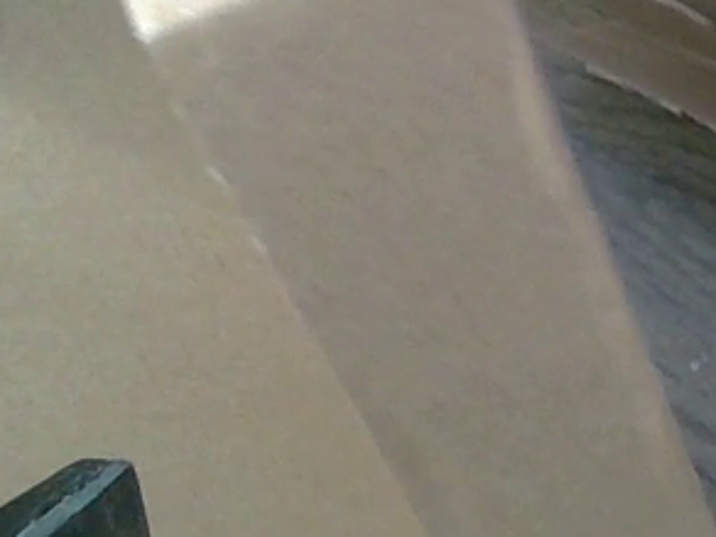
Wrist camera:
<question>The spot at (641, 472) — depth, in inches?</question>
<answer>The camera is 4.1in from the spot at (641, 472).</answer>
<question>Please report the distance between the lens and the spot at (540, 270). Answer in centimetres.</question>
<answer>9.1cm, roughly.</answer>
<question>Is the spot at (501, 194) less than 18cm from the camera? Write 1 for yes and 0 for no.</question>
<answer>1</answer>
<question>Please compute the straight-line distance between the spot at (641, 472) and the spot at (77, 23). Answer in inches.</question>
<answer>I get 6.3in.</answer>
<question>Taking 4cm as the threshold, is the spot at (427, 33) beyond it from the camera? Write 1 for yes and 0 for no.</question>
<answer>1</answer>
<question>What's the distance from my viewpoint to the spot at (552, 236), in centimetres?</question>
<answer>About 8.9cm from the camera.</answer>
